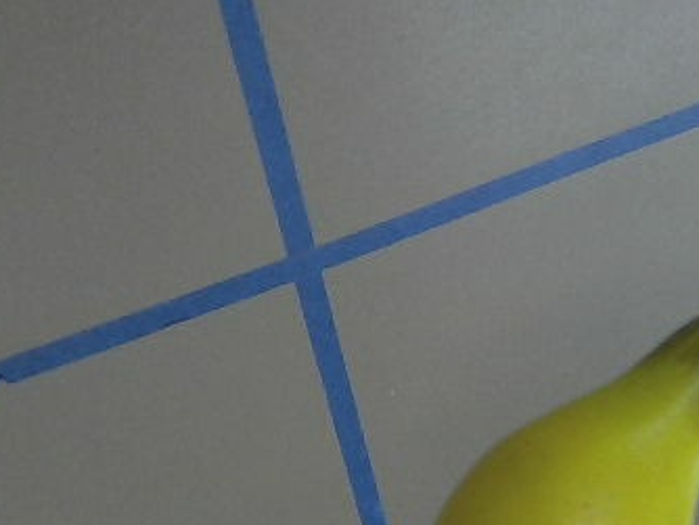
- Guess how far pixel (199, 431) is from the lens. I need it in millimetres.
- It's about 356mm away.
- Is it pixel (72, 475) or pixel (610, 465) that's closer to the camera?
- pixel (610, 465)
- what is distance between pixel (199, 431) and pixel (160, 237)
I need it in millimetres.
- ~80mm
